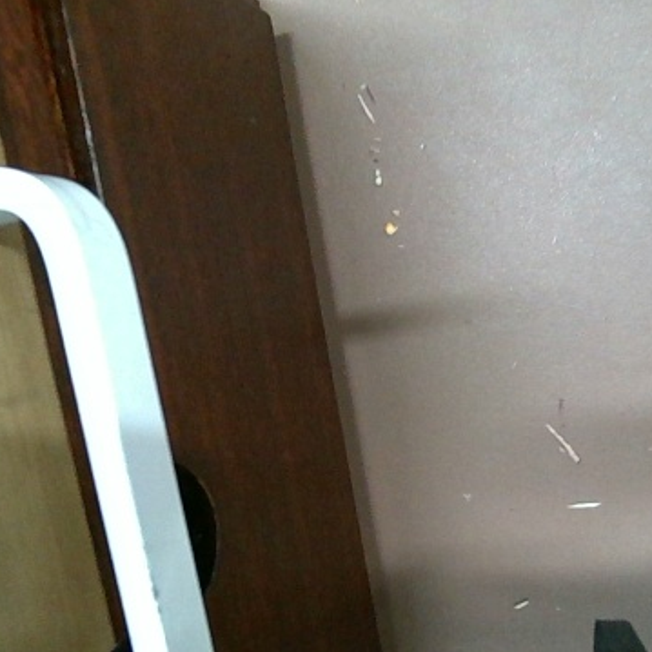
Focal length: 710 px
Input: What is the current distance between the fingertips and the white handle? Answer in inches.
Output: 4.4 inches
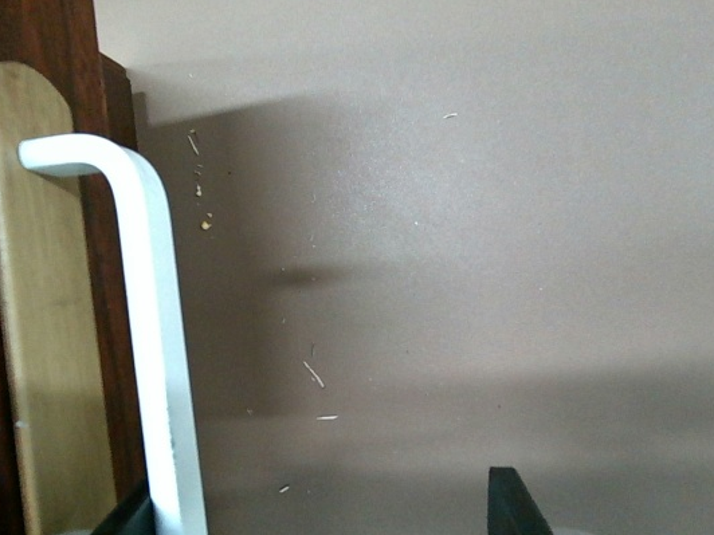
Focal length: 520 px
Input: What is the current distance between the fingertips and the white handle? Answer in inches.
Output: 4.8 inches
